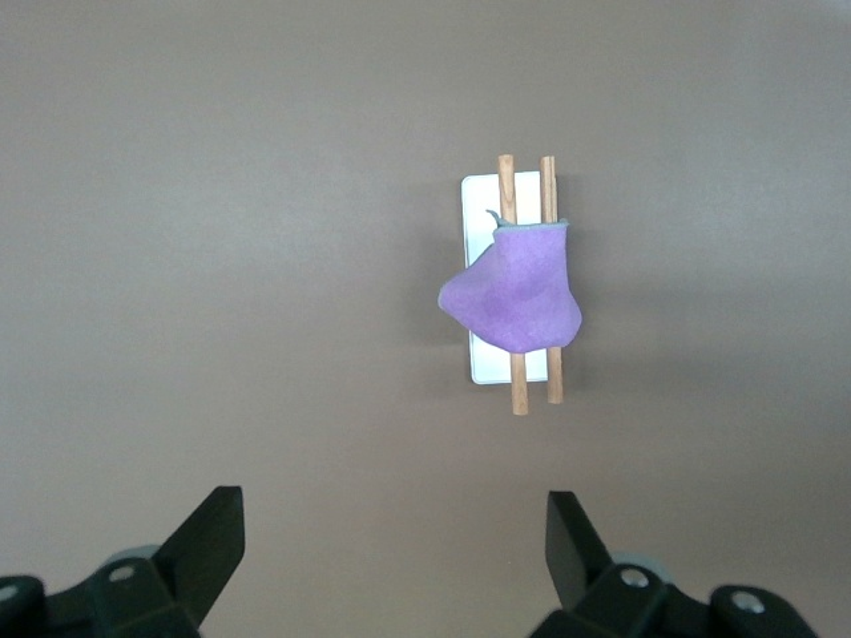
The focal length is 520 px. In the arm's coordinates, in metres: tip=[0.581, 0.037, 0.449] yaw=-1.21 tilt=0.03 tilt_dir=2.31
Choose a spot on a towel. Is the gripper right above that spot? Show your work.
Towel: at (512, 299)
Spot straight below the gripper: (433, 338)
Error right in the image ~ 0.075 m
Error up in the image ~ 0.053 m
Image right, in the arm's axes = (cos(yaw), sin(yaw)) = (cos(-1.21), sin(-1.21)) = (0.353, -0.936)
Image up, in the arm's axes = (-sin(yaw), cos(yaw)) = (0.936, 0.353)
Move = error right * image right + error up * image up = 0.075 * (0.353, -0.936) + 0.053 * (0.936, 0.353) = (0.076, -0.051) m
New position = tip + move = (0.581, 0.037) + (0.076, -0.051) = (0.657, -0.014) m
Distance to move = sqrt(0.076**2 + (-0.051)**2) = 0.092 m
Lined up (within 0.02 m)? 0.092 >= 0.02, so no
